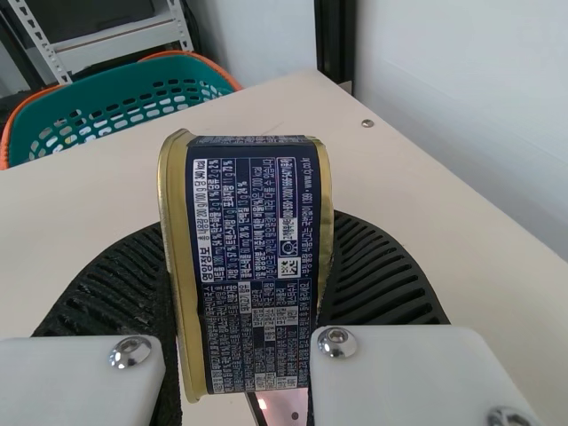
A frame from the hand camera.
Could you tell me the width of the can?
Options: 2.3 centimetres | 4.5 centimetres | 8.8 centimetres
4.5 centimetres
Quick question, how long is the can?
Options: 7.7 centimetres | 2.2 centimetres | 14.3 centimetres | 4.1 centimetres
7.7 centimetres
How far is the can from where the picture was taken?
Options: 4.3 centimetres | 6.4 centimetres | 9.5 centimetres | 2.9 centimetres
9.5 centimetres
